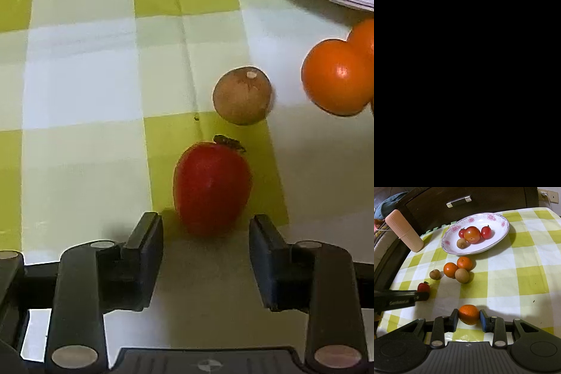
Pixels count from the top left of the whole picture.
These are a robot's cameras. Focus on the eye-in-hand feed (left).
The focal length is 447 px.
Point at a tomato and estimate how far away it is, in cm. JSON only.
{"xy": [211, 187], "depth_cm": 15.0}
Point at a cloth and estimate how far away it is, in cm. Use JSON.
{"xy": [91, 89], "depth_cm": 19.9}
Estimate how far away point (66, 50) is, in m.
0.21
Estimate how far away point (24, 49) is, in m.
0.21
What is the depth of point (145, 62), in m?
0.21
